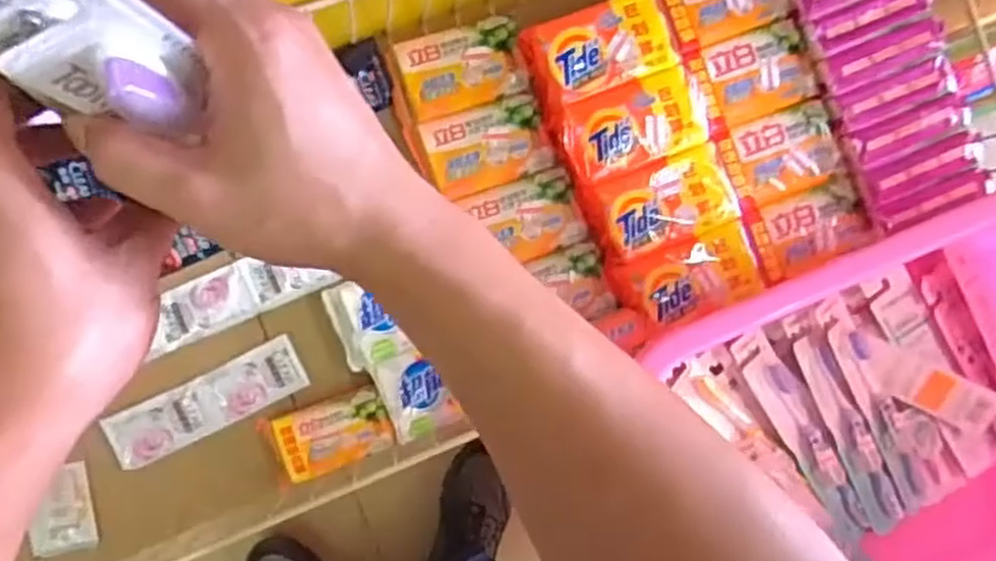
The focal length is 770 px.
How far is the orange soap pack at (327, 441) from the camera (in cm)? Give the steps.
Endpoints: (276, 455), (387, 413)
Actual size ≈ 9.8 cm
Apparent size = √((387 - 276)² + (455 - 413)²) = 119 px
Distance from the camera = focal length × actual size / apparent size = 770 × 9.8 / 119 = 63.4 cm
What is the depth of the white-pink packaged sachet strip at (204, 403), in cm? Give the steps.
Endpoints: (112, 448), (300, 360)
Actual size ≈ 16.9 cm
Apparent size = √((300 - 112)² + (448 - 360)²) = 208 px
Distance from the camera = focal length × actual size / apparent size = 770 × 16.9 / 208 = 62.6 cm
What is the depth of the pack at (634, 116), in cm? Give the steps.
Endpoints: (559, 151), (712, 96)
Actual size ≈ 13.6 cm
Apparent size = √((712 - 559)² + (151 - 96)²) = 163 px
Distance from the camera = focal length × actual size / apparent size = 770 × 13.6 / 163 = 64.2 cm
